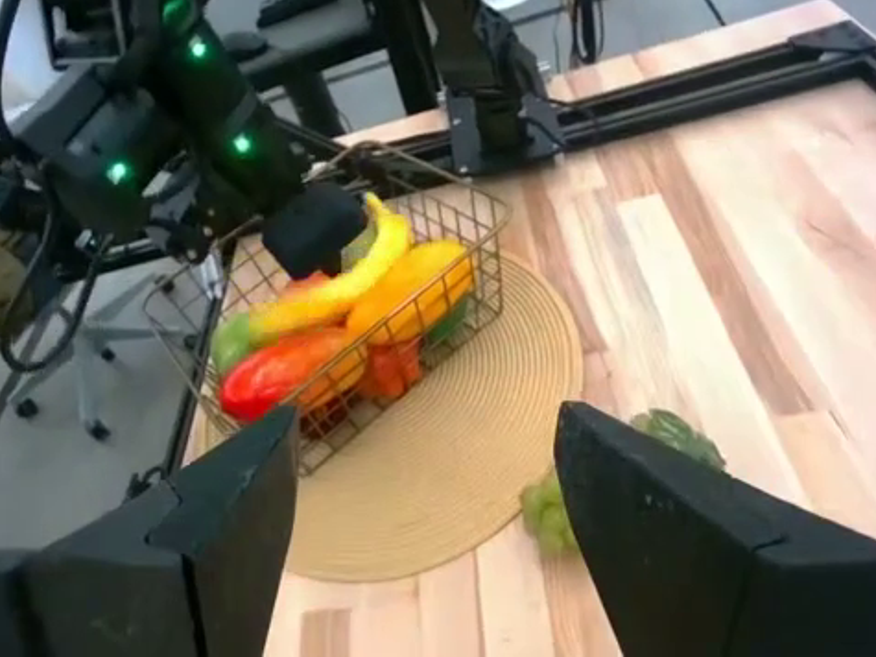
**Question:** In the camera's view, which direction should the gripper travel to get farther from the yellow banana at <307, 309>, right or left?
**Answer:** right

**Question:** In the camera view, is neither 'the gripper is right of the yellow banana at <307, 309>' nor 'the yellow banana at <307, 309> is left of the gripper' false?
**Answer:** yes

